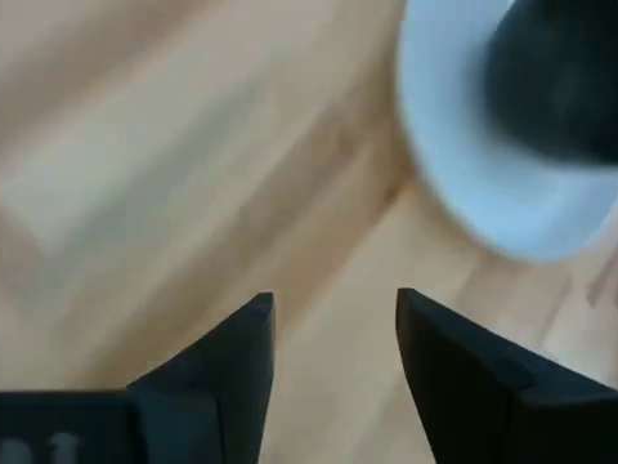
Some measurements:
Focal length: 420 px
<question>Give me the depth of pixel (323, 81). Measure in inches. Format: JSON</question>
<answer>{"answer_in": 11.1}</answer>
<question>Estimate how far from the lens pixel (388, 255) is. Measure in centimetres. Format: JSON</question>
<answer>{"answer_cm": 30.0}</answer>
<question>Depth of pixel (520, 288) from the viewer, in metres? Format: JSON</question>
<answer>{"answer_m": 0.360}</answer>
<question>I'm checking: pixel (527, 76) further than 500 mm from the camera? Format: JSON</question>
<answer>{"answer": false}</answer>
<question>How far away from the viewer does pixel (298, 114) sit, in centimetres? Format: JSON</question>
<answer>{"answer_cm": 27.3}</answer>
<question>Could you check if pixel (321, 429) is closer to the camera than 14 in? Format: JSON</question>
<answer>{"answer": true}</answer>
